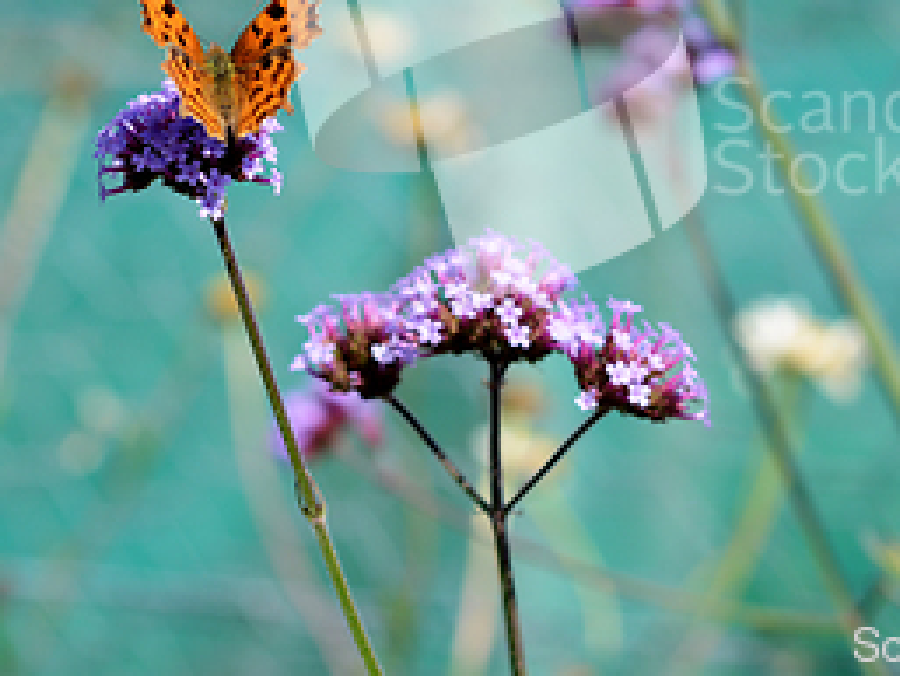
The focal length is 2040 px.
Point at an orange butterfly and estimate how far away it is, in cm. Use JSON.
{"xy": [250, 61], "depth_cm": 32.1}
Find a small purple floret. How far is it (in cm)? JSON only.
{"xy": [180, 152], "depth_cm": 31.9}
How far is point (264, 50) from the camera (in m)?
0.318
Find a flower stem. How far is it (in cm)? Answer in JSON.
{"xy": [295, 453], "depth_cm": 29.4}
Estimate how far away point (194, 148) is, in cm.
32.1
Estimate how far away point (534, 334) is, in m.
0.334
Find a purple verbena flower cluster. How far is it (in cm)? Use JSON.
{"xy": [502, 330], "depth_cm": 33.0}
